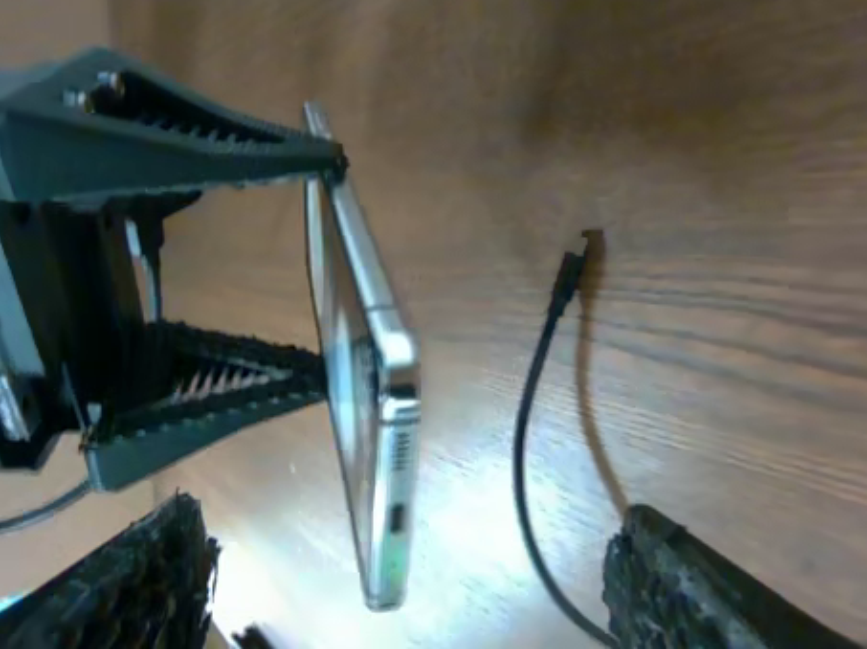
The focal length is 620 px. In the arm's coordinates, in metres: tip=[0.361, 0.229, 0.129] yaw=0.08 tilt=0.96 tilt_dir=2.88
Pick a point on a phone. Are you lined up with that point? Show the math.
Phone: at (368, 343)
Going straight down, the gripper lands at: (807, 381)
Offset right in the image ≈ -0.017 m
Offset up in the image ≈ 0.025 m
Image right, in the arm's axes = (cos(yaw), sin(yaw)) = (cos(0.08), sin(0.08)) = (0.997, 0.080)
Image up, in the arm's axes = (-sin(yaw), cos(yaw)) = (-0.080, 0.997)
Move = offset right × image right + offset up × image up = -0.017 × (0.997, 0.080) + 0.025 × (-0.080, 0.997) = (-0.019, 0.024) m
Goal = tip + move = (0.361, 0.229) + (-0.019, 0.024) = (0.342, 0.253) m
Distance to move = √((-0.019)² + 0.024²) = 0.031 m
Lined up (within 0.02 m)? 0.031 ≥ 0.02, so no
